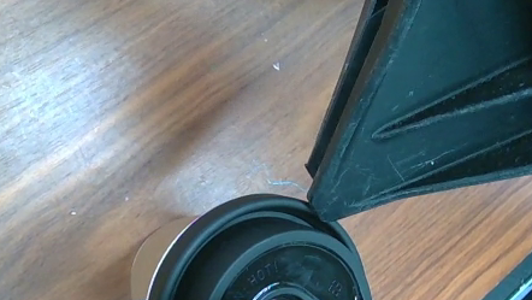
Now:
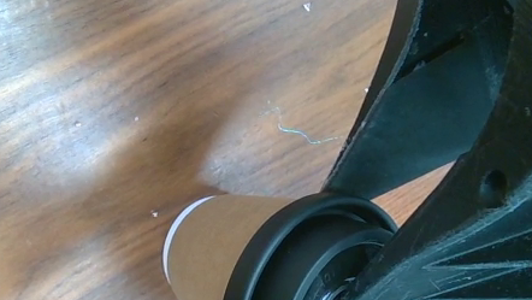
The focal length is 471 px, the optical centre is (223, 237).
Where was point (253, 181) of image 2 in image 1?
hidden
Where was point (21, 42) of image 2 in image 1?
[13, 151]
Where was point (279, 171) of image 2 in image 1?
hidden
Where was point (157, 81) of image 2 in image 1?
[141, 161]
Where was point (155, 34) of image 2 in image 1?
[134, 120]
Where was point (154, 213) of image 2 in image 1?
hidden
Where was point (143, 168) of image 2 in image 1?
[140, 241]
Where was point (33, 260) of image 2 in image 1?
out of view
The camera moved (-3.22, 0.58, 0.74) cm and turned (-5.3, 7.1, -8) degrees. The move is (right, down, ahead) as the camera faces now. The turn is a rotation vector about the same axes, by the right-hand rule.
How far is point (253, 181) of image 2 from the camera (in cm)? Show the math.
In image 1: hidden, so can't triangulate
Depth by eye ≈ 25.9 cm
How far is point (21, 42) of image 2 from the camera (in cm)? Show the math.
In image 1: (13, 151)
Lens distortion: small
Without the rotation = (13, 151) rotated by (5.3, -7.1, 8) degrees = (-49, 62)
Parallax in x = -49 - 21 = -70 px
Pixels from centre = -49 - 223 = -272 px
Depth = (focal length × move right - pixels from centre × move ahead) / parallax = (471 × (-3.22) - (-272) × 0.74) / (-70) = (-1516.62 - (-201.28)) / (-70) = -1315.34 / (-70) = 18.8 cm
